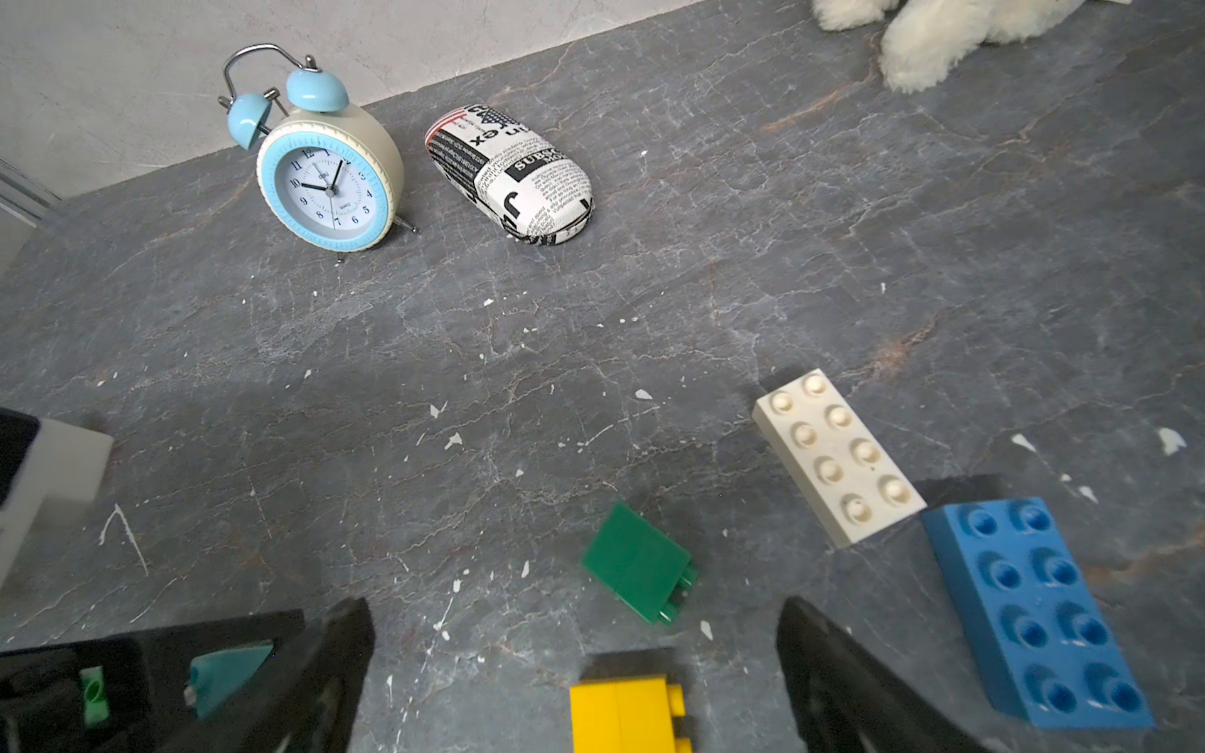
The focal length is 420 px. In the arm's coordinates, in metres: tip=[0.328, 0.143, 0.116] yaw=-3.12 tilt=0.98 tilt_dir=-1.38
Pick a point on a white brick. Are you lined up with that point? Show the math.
White brick: at (838, 457)
Spot straight below the gripper: (636, 619)
Offset right in the image ~ 0.088 m
Offset up in the image ~ 0.055 m
Image right, in the arm's axes = (cos(yaw), sin(yaw)) = (cos(-3.12), sin(-3.12)) = (-1.000, -0.022)
Image up, in the arm's axes = (-sin(yaw), cos(yaw)) = (0.022, -1.000)
Move = offset right * image right + offset up * image up = 0.088 * (-1.000, -0.022) + 0.055 * (0.022, -1.000) = (-0.087, -0.057) m
Goal = tip + move = (0.328, 0.143) + (-0.087, -0.057) = (0.241, 0.086) m
Distance to move = sqrt((-0.087)**2 + (-0.057)**2) = 0.104 m
Lined up (within 0.02 m)? 0.104 >= 0.02, so no
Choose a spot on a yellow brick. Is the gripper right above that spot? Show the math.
Yellow brick: at (627, 714)
Spot straight below the gripper: (636, 619)
Offset right in the image ~ -0.005 m
Offset up in the image ~ -0.030 m
Image right, in the arm's axes = (cos(yaw), sin(yaw)) = (cos(-3.12), sin(-3.12)) = (-1.000, -0.022)
Image up, in the arm's axes = (-sin(yaw), cos(yaw)) = (0.022, -1.000)
Move = offset right * image right + offset up * image up = -0.005 * (-1.000, -0.022) + (-0.030) * (0.022, -1.000) = (0.004, 0.030) m
Goal = tip + move = (0.328, 0.143) + (0.004, 0.030) = (0.332, 0.173) m
Distance to move = sqrt(0.004**2 + 0.030**2) = 0.030 m
Lined up (within 0.02 m)? 0.030 >= 0.02, so no
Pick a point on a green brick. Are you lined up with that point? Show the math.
Green brick: at (636, 571)
Spot straight below the gripper: (636, 619)
Offset right in the image ~ 0.001 m
Offset up in the image ~ 0.016 m
Image right, in the arm's axes = (cos(yaw), sin(yaw)) = (cos(-3.12), sin(-3.12)) = (-1.000, -0.022)
Image up, in the arm's axes = (-sin(yaw), cos(yaw)) = (0.022, -1.000)
Move = offset right * image right + offset up * image up = 0.001 * (-1.000, -0.022) + 0.016 * (0.022, -1.000) = (-0.001, -0.016) m
Goal = tip + move = (0.328, 0.143) + (-0.001, -0.016) = (0.327, 0.127) m
Distance to move = sqrt((-0.001)**2 + (-0.016)**2) = 0.016 m
Lined up (within 0.02 m)? 0.016 < 0.02, so yes
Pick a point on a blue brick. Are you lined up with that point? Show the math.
Blue brick: at (1036, 612)
Spot straight below the gripper: (636, 619)
Offset right in the image ~ 0.135 m
Offset up in the image ~ 0.002 m
Image right, in the arm's axes = (cos(yaw), sin(yaw)) = (cos(-3.12), sin(-3.12)) = (-1.000, -0.022)
Image up, in the arm's axes = (-sin(yaw), cos(yaw)) = (0.022, -1.000)
Move = offset right * image right + offset up * image up = 0.135 * (-1.000, -0.022) + 0.002 * (0.022, -1.000) = (-0.135, -0.005) m
Goal = tip + move = (0.328, 0.143) + (-0.135, -0.005) = (0.193, 0.138) m
Distance to move = sqrt((-0.135)**2 + (-0.005)**2) = 0.135 m
Lined up (within 0.02 m)? 0.135 >= 0.02, so no
